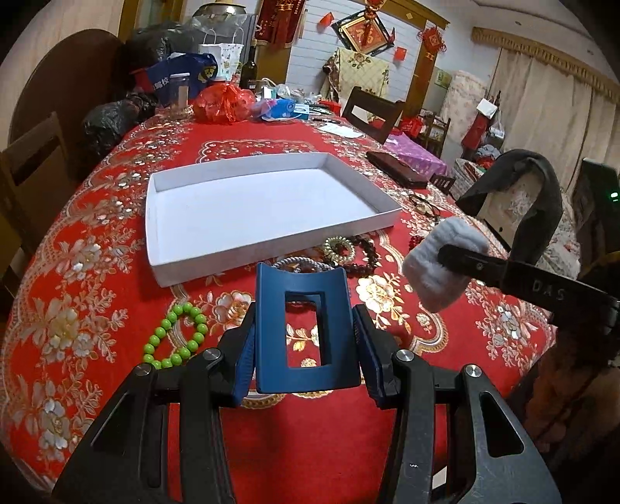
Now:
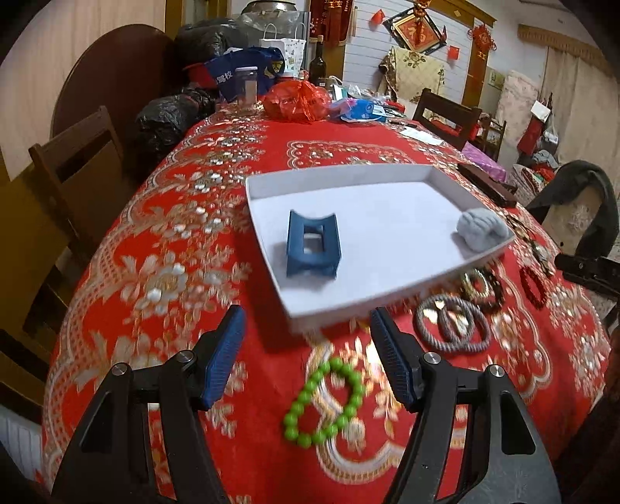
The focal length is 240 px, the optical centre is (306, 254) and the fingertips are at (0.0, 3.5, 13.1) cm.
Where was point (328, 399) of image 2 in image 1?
[179, 335]
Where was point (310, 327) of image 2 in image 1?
[174, 282]
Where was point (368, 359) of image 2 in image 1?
[217, 307]
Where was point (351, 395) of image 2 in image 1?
[195, 333]
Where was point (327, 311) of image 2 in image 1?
[178, 264]
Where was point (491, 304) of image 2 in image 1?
[357, 267]
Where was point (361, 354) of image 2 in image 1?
[210, 303]
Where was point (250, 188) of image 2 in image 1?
[154, 182]
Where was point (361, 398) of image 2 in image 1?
[203, 336]
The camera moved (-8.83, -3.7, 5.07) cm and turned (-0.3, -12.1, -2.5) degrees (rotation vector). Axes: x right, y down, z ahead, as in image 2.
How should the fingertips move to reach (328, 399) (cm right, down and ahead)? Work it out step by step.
Same point in image 1: (179, 335)
Lens distortion: too large to triangulate
Estimated depth: about 14.6 cm
Right of the camera: about 1.6 cm
Down from the camera: about 10.3 cm
From the fingertips = (right, down, depth) - fingertips = (1.6, 10.3, 14.6) - (0.0, 3.5, 13.1) = (1.6, 6.8, 1.5) cm
Is that point where the fingertips would close? no
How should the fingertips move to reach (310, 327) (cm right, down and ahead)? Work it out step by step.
Same point in image 1: (174, 282)
Lens distortion: too large to triangulate
Estimated depth: about 17.8 cm
Right of the camera: about 0.3 cm
Down from the camera: about 5.6 cm
From the fingertips = (right, down, depth) - fingertips = (0.3, 5.6, 17.8) - (0.0, 3.5, 13.1) = (0.3, 2.1, 4.7) cm
Is that point where the fingertips would close? no
